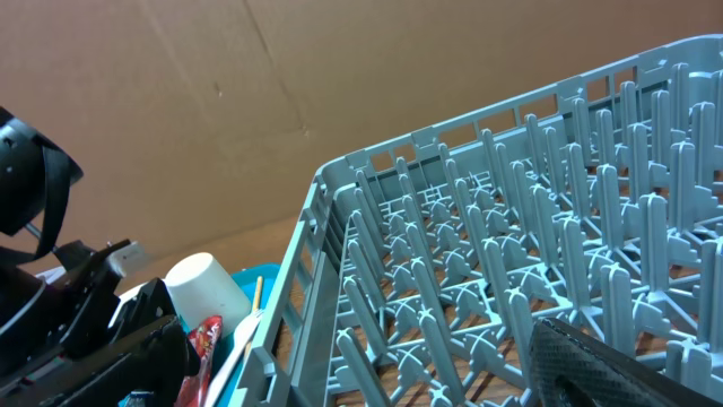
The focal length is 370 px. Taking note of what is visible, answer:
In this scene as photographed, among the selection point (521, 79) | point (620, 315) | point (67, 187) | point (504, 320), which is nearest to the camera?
point (620, 315)

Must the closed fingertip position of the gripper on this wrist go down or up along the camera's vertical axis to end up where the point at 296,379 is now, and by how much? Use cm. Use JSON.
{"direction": "down", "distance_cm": 9.4}

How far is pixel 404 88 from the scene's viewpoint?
1.803ft

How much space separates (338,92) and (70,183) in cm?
38.7

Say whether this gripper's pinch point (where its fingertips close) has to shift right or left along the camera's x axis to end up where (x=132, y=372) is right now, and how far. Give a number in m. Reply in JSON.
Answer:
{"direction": "left", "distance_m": 0.046}

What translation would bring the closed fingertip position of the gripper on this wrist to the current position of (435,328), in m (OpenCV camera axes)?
(0.046, 0.041, 0.124)

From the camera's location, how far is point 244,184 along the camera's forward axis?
0.647 metres

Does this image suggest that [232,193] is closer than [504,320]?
No

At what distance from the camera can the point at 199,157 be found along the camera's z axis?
631 millimetres

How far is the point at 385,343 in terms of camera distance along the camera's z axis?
1.018 feet

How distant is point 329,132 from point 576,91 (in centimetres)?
34.7

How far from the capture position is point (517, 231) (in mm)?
395

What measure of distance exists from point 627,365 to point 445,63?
20.58 inches

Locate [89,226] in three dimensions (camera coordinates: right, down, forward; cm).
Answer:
(-53.0, 4.9, 71.8)

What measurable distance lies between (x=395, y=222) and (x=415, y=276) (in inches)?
8.16

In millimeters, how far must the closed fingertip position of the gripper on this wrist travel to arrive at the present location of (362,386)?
173

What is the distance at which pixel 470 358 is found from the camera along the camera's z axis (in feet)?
0.885

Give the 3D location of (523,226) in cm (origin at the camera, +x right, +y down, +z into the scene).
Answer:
(16.9, 2.5, 37.3)

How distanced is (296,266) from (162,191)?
461 millimetres

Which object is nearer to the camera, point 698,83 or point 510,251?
point 510,251

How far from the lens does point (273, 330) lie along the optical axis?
256mm

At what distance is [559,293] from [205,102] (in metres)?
0.553

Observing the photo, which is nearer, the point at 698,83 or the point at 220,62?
the point at 698,83

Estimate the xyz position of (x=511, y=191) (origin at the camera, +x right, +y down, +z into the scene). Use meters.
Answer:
(0.177, -0.012, 0.423)

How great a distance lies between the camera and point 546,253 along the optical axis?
0.316 meters

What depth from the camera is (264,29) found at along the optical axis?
52.9 cm

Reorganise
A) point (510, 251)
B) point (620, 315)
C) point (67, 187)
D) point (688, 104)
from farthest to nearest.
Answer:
point (688, 104) → point (510, 251) → point (67, 187) → point (620, 315)
